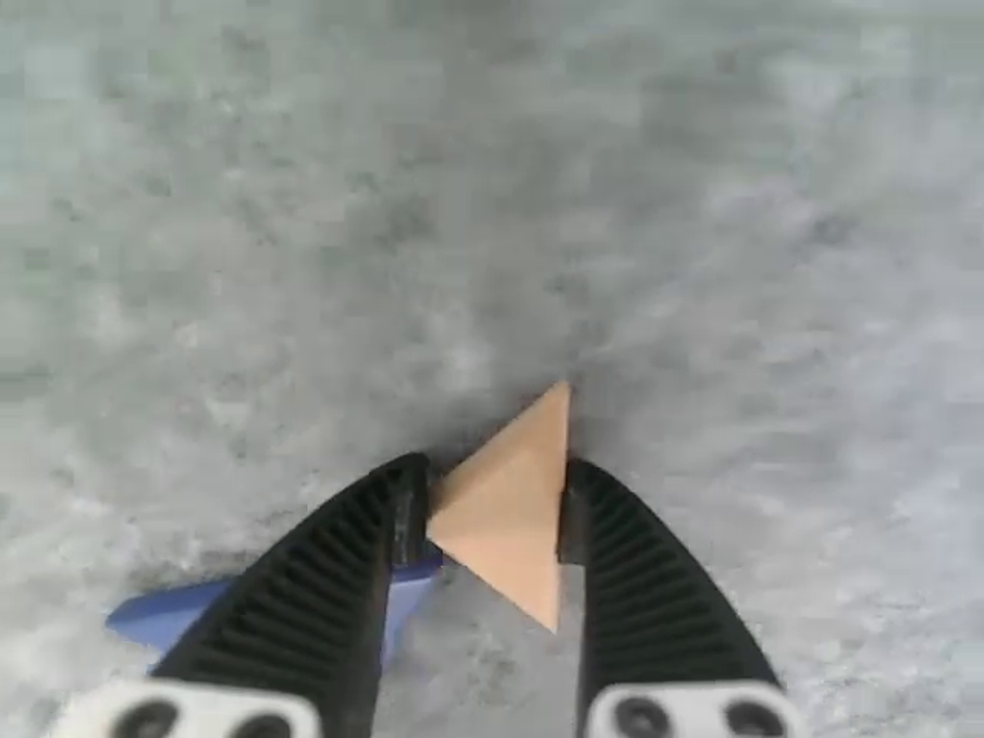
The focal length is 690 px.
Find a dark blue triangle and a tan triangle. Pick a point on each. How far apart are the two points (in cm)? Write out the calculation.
Dark blue triangle: at (171, 615), depth ~ 13.3 cm
Tan triangle: at (515, 531), depth ~ 11.6 cm
Offset across the image ~ 6.9 cm
Depth offset = 13.3 - 11.6 = 1.7 cm
Distance = sqrt(offset across the image**2 + depth offset**2) = sqrt(6.9**2 + 1.7**2) = 7.1 cm
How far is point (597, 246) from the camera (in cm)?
10.4
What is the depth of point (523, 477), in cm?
11.2
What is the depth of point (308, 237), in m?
0.10
